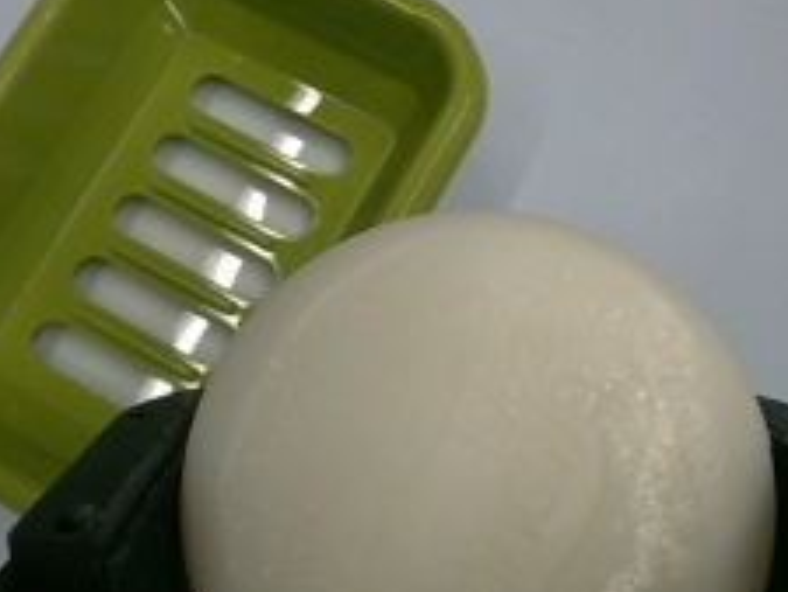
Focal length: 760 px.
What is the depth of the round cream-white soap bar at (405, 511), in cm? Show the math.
True size ~ 6.1 cm
Edge pixels: (183, 511), (772, 511)
Size in pixels = 772 - 183 = 589 px
Depth = focal length * true size / size in pixels = 760 * 6.1 / 589 = 7.9 cm
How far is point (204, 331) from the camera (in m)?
0.174
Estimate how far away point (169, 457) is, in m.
0.082
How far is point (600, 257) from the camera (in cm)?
8.1
